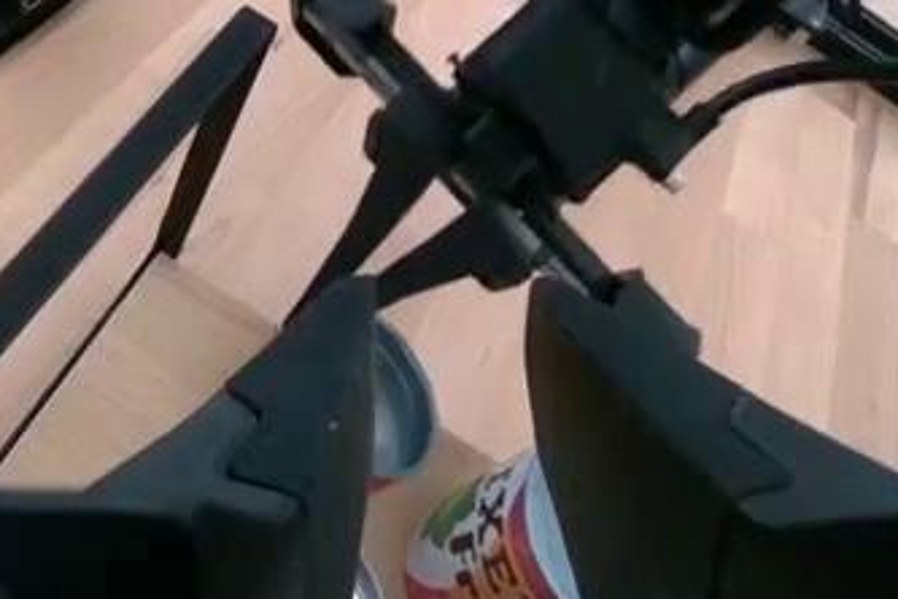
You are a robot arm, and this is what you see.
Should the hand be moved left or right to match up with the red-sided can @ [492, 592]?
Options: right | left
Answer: right
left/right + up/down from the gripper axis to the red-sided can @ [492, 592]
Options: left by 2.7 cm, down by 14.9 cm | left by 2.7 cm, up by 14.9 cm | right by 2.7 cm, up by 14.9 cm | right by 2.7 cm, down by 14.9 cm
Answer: right by 2.7 cm, down by 14.9 cm
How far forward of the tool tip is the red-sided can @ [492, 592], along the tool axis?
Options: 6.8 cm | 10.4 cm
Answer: 10.4 cm
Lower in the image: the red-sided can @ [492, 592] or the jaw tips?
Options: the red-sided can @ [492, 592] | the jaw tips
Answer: the red-sided can @ [492, 592]
